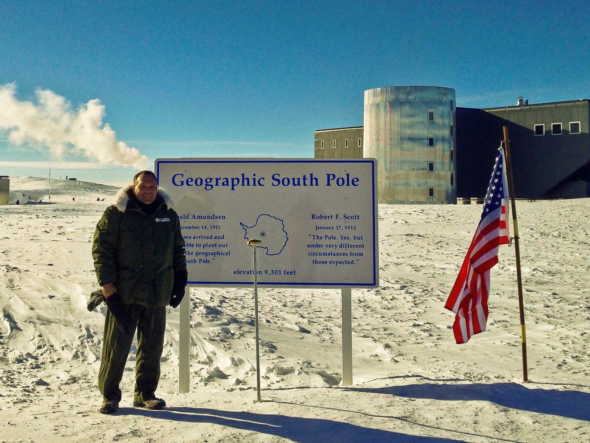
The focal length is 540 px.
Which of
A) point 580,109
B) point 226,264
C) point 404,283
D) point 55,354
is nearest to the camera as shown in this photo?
point 226,264

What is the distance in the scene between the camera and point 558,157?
34.6 m

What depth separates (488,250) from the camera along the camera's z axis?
5.68 meters

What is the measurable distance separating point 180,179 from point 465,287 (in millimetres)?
3296

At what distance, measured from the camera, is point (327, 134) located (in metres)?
42.9

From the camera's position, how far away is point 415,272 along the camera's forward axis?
42.8 ft

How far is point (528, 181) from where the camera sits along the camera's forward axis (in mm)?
36038

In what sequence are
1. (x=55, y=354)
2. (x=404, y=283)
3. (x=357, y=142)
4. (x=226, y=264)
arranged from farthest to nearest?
(x=357, y=142), (x=404, y=283), (x=55, y=354), (x=226, y=264)

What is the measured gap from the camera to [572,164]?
3400cm

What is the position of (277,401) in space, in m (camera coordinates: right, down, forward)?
(-0.16, 1.65, 4.98)

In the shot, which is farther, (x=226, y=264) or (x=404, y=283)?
(x=404, y=283)

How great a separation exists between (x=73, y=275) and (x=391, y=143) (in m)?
27.0

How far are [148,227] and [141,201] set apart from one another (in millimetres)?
250

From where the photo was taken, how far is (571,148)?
33.9 m

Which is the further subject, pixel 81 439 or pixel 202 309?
pixel 202 309

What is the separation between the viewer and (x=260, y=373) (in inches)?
264

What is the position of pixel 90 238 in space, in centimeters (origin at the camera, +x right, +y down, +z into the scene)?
(-602, 51, 1614)

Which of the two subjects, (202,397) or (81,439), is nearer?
(81,439)

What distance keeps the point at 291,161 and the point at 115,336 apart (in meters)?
2.48

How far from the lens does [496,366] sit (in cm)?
677

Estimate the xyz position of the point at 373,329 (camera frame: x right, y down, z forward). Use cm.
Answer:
(129, 177, 891)

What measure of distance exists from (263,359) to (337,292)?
4.47 meters

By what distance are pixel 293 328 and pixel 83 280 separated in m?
4.21
